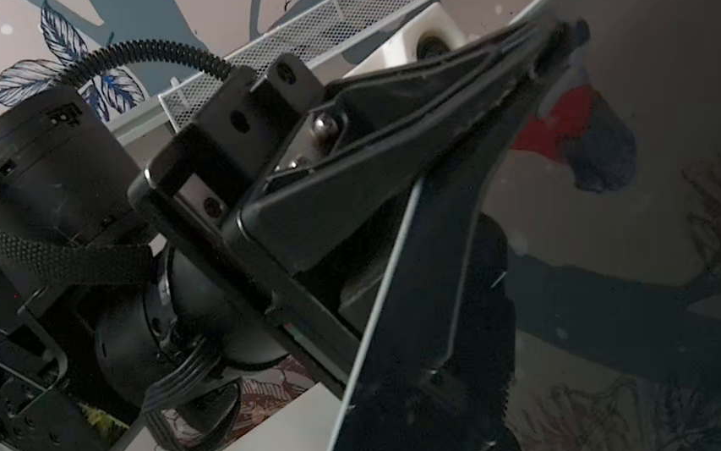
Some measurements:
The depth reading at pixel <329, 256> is 16 cm.
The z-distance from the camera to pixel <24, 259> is 20 cm.
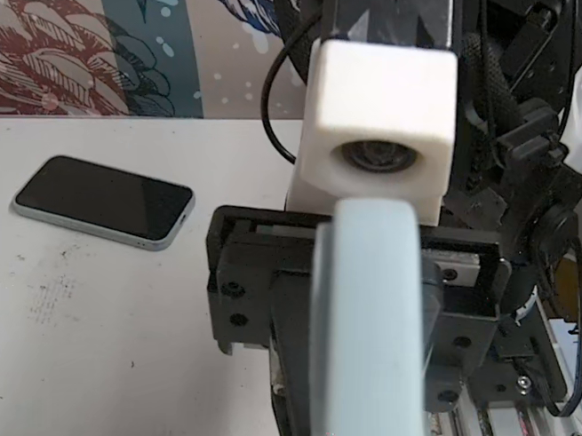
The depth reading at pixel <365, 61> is 13 cm.
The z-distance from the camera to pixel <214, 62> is 70 cm.
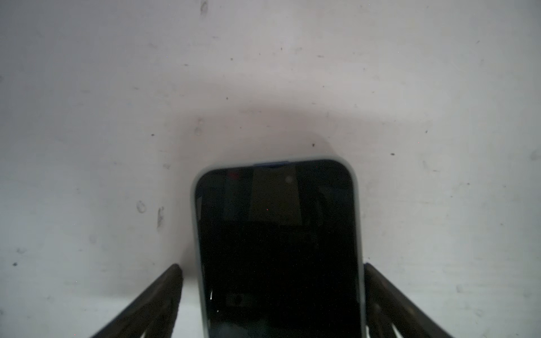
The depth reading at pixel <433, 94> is 9 cm.
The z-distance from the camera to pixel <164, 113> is 9 cm.
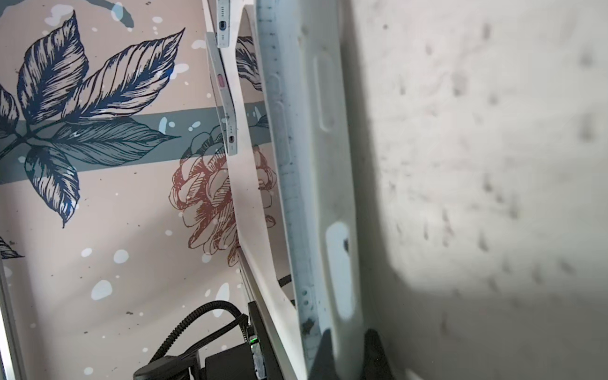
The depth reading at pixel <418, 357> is 8 cm.
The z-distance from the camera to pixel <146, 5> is 60 cm.
